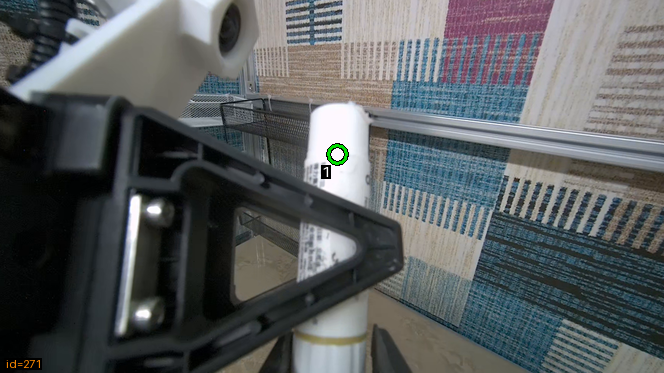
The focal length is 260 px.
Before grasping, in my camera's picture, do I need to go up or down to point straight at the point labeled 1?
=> up
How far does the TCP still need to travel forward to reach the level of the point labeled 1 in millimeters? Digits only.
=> 23
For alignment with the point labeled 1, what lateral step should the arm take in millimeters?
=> right 2
